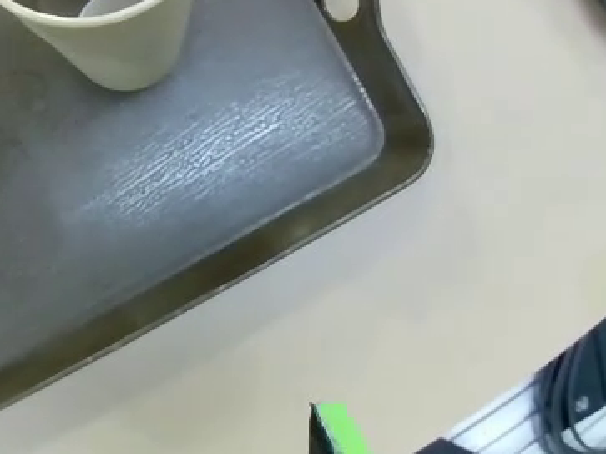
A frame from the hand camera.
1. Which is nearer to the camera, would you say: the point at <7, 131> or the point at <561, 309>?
the point at <7, 131>
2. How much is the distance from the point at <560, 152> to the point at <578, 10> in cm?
10.8 centimeters
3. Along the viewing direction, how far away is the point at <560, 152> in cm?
39.3 centimeters
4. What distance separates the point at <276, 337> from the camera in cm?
36.0 centimeters
